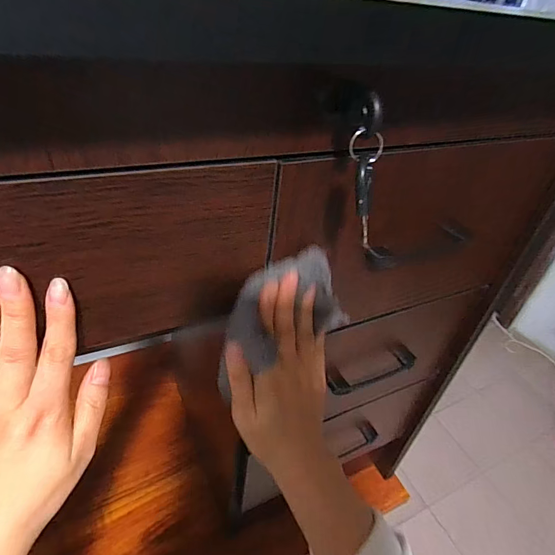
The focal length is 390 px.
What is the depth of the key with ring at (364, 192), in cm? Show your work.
Opposite edges: (364, 127), (365, 252)
True size ≈ 6.7 cm
Size in the image = √((365 - 364)² + (252 - 127)²) = 125 px
Distance from the camera = focal length · true size / size in the image = 390 · 6.7 / 125 = 20.9 cm
